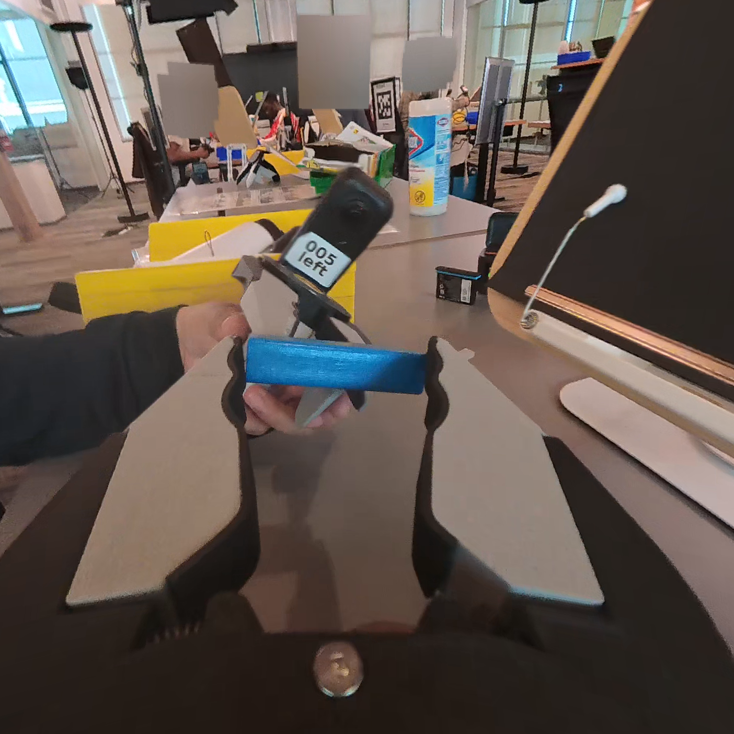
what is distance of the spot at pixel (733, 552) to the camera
Estimated at 24.0 cm.
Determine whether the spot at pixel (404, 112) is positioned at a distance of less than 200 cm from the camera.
no
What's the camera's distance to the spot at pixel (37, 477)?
Looks like 29.8 cm.
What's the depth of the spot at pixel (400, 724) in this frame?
That's 4.5 cm.
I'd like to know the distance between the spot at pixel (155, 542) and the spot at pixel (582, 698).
Somewhere around 6.1 cm.
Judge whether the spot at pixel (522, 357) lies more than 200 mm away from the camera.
yes
